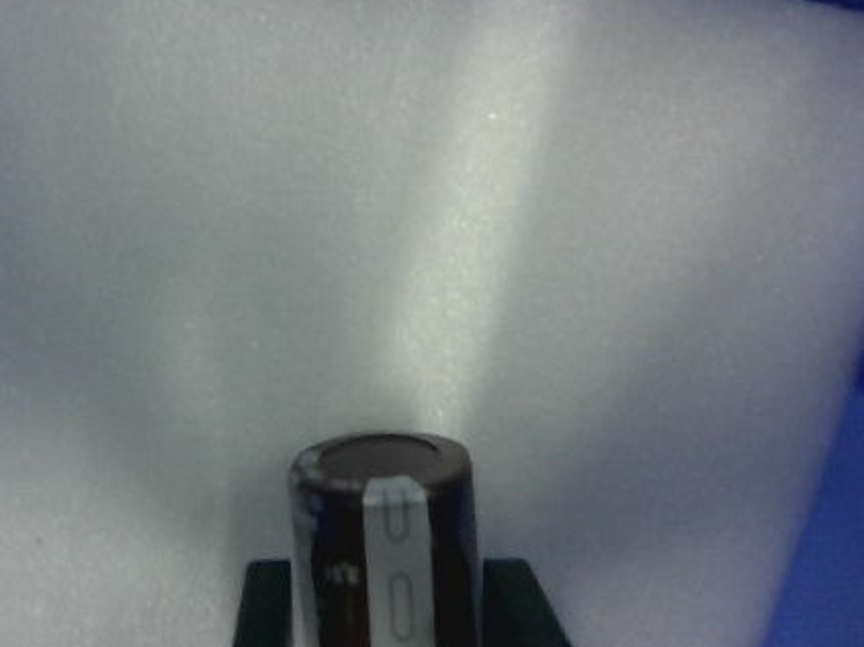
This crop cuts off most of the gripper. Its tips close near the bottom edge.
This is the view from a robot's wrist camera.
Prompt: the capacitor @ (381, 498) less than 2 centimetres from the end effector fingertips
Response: nope

